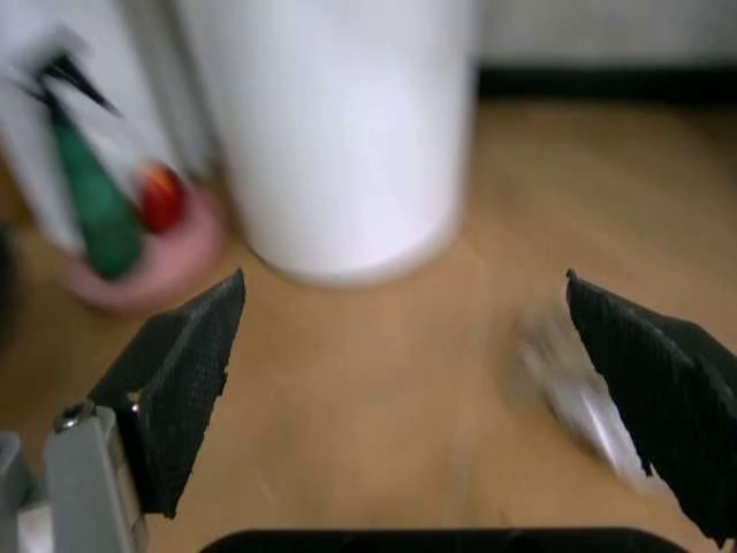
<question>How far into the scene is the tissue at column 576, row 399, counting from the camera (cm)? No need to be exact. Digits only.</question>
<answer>30</answer>
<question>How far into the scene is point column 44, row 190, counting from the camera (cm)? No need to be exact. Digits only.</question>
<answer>55</answer>
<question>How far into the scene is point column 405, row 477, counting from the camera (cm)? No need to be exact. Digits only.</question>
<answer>32</answer>
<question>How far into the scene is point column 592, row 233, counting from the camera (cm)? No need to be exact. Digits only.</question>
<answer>48</answer>
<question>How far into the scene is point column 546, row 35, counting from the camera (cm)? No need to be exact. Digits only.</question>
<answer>74</answer>
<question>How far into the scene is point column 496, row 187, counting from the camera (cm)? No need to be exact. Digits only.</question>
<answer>57</answer>
